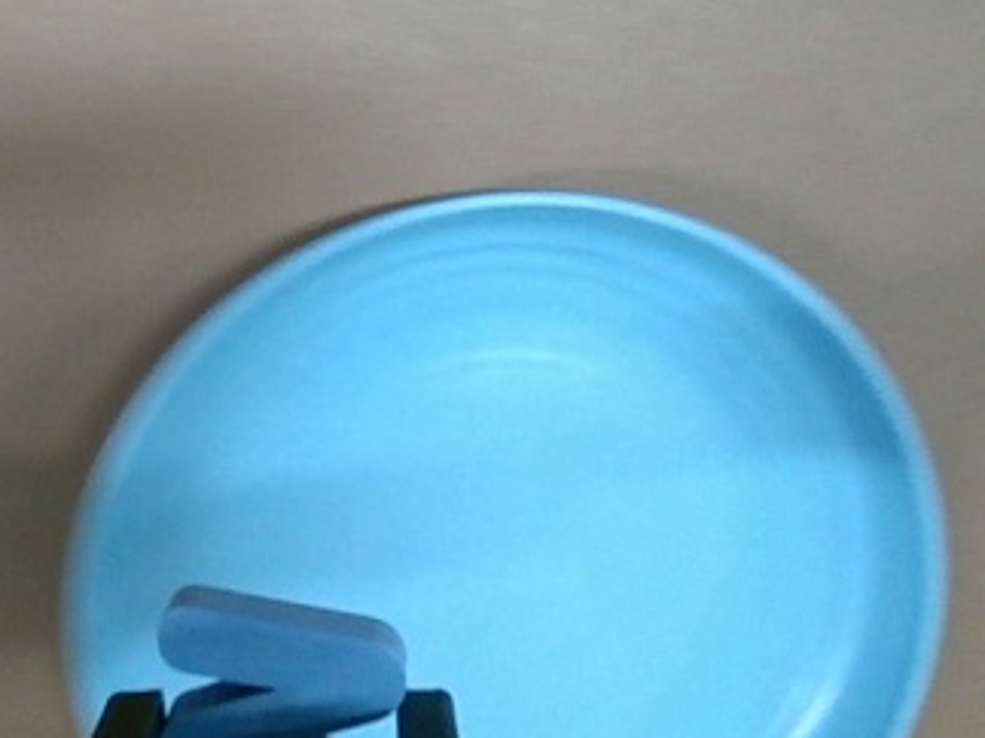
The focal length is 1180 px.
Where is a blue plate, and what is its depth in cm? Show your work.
Position in the image: (556, 434)
Endpoints: (135, 398), (937, 634)
Size in pixels = √((937 - 135)² + (634 - 398)²) = 836 px
Real size ≈ 19.1 cm
Depth = focal length · real size / size in pixels = 1180 · 19.1 / 836 = 27.0 cm
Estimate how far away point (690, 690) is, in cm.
29.3
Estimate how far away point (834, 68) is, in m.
0.269
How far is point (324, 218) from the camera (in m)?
0.269
